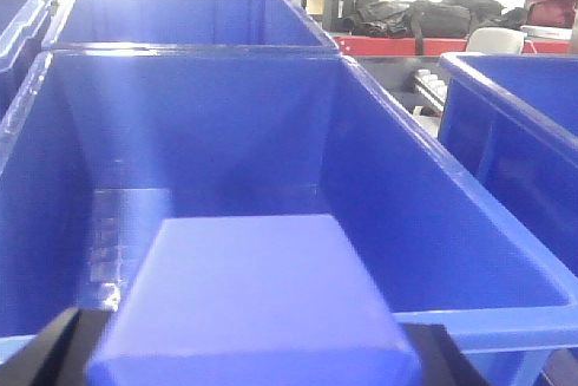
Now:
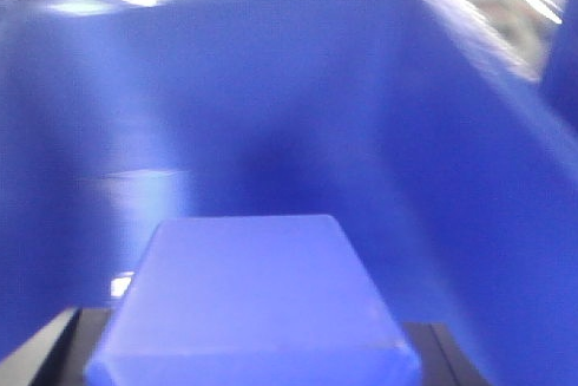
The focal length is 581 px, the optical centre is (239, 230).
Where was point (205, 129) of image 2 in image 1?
[189, 158]
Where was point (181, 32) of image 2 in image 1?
[178, 81]
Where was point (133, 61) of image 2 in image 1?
[141, 99]
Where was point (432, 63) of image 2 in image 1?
[352, 107]
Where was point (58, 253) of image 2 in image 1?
[66, 232]
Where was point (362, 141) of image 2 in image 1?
[309, 180]
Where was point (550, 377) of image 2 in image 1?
[417, 294]
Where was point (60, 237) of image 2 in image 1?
[68, 223]
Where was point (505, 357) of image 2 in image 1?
[394, 297]
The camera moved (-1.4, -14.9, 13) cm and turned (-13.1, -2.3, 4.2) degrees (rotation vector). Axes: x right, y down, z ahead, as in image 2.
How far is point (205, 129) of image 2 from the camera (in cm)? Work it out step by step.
Same point in image 1: (189, 158)
Lens distortion: small
Without the rotation = (189, 158) rotated by (13.1, 2.3, -4.2) degrees = (200, 20)
Disparity in y = 20 − 129 = -109 px
Pixels from centre = 20 − 230 = -210 px
Depth = (focal length × move down − pixels from centre × move ahead) ÷ disparity = (581 × (-14.9) − (-210) × 13) ÷ (-109) = (-8656.9 − (-2730)) ÷ (-109) = -5926.9 ÷ (-109) = 54.4 cm
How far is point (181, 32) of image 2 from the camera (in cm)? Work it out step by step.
Same point in image 1: (178, 81)
Lens distortion: small
Without the rotation = (178, 81) rotated by (13.1, 2.3, -4.2) degrees = (180, -67)
Disparity in y = -67 − 32 = -99 px
Pixels from centre = -67 − 230 = -297 px
Depth = (focal length × move down − pixels from centre × move ahead) ÷ disparity = (581 × (-14.9) − (-297) × 13) ÷ (-99) = (-8656.9 − (-3861)) ÷ (-99) = -4795.9 ÷ (-99) = 48.4 cm
